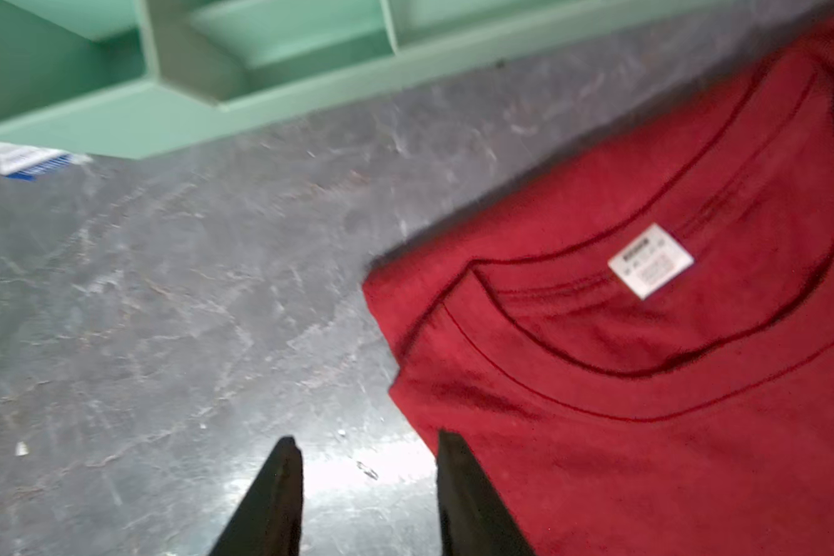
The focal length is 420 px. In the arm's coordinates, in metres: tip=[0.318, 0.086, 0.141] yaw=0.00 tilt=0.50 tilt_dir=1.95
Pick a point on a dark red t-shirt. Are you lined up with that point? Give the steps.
Dark red t-shirt: at (712, 372)
Where the gripper would land: (410, 335)
Gap right in the image ≈ 0.130 m
Gap up in the image ≈ -0.009 m
Image right, in the arm's axes = (cos(yaw), sin(yaw)) = (cos(0.00), sin(0.00)) = (1.000, 0.000)
Image up, in the arm's axes = (-sin(yaw), cos(yaw)) = (0.000, 1.000)
Move = gap right × image right + gap up × image up = 0.130 × (1.000, 0.000) + (-0.009) × (0.000, 1.000) = (0.130, -0.009) m
Target = tip + move = (0.318, 0.086) + (0.130, -0.009) = (0.448, 0.077) m
Distance to move = √(0.130² + (-0.009)²) = 0.130 m
Lined up (within 0.02 m)? 0.130 ≥ 0.02, so no
